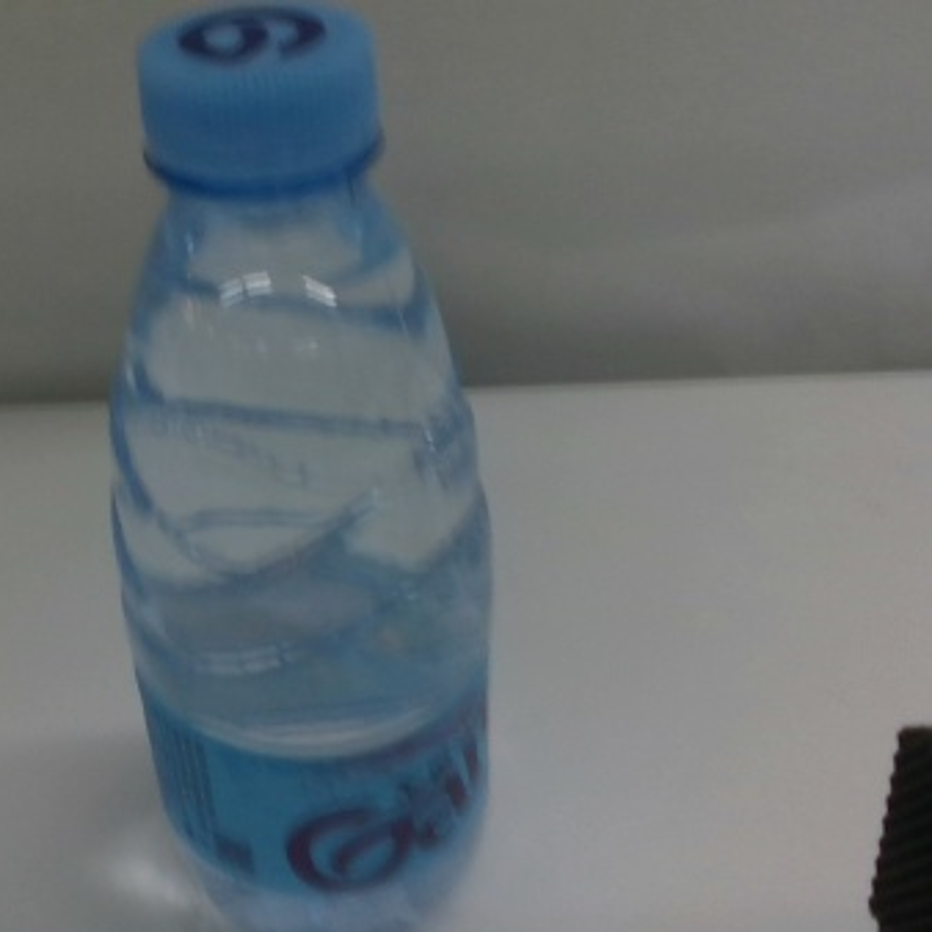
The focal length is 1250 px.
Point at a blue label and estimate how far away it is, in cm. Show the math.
Position in the image: (329, 825)
Endpoints: (161, 789), (481, 789)
Size in the image = 481 − 161 = 320 px
Physical size ≈ 6.0 cm
Depth = focal length × physical size ÷ size in the image = 1250 × 6.0 ÷ 320 = 23.4 cm
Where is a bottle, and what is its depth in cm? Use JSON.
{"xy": [293, 701], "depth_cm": 19.9}
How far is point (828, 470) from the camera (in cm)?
34.6
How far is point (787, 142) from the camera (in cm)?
36.7
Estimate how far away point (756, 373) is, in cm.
41.7
